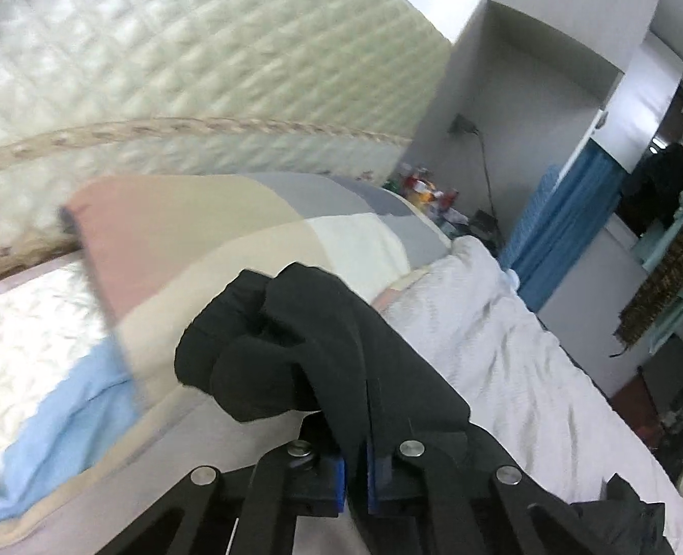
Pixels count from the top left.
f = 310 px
Judging by eye, the point at (540, 385) is 47.4 cm from the camera.
Between the point at (285, 70) and the point at (540, 385), the distance is 69.2 cm.
In this photo, of the point at (570, 112) and the point at (351, 264), the more distant one is the point at (570, 112).
The 3D distance between the point at (351, 264) and the point at (600, 294) comes to 206.9 cm.
The depth of the point at (561, 219) is 153.9 cm.
